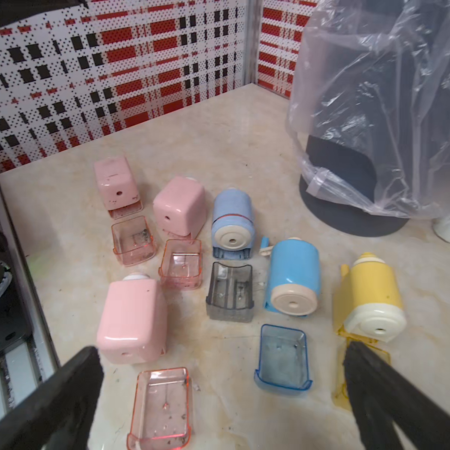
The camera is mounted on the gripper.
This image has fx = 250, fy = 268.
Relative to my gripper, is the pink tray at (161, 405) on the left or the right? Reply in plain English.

I'm going with left.

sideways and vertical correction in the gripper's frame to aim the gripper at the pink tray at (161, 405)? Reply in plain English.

Move 0.063 m left and 0.192 m down.

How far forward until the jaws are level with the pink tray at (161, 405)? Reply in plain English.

0.093 m forward.

